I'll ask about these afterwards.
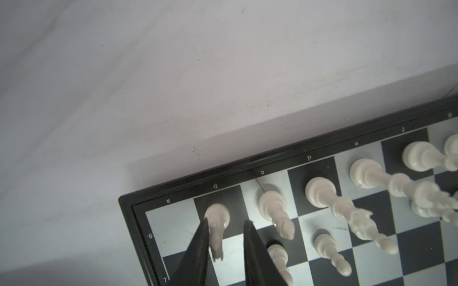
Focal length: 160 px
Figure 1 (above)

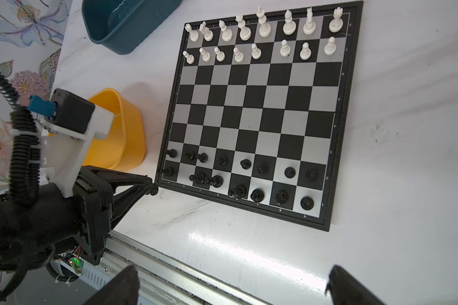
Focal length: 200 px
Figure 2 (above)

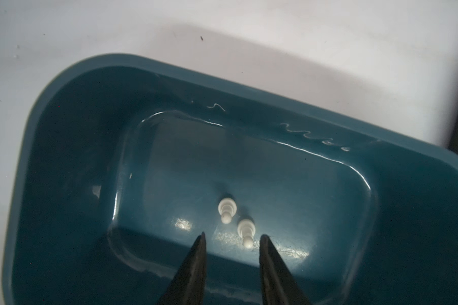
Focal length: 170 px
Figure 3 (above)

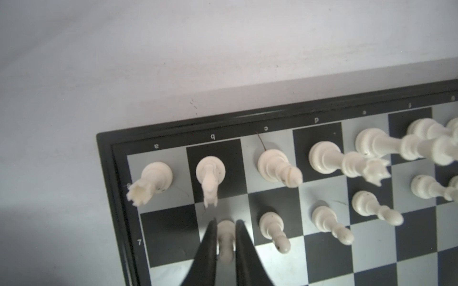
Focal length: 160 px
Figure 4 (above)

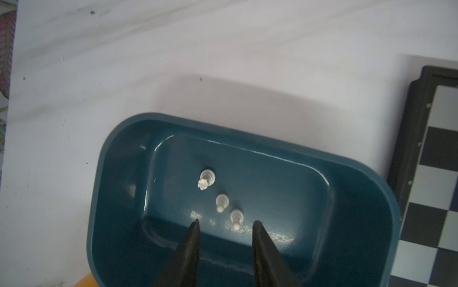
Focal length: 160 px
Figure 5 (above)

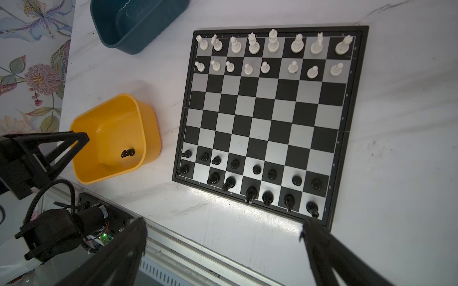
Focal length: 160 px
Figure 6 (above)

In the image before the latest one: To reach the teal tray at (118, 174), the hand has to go left.
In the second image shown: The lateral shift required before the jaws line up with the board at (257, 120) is 4.6 centimetres right.
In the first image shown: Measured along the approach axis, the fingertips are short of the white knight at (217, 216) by 1.5 centimetres.
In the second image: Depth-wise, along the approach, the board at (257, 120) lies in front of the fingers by 25.8 centimetres.
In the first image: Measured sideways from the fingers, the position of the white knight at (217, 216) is 0.5 centimetres left.
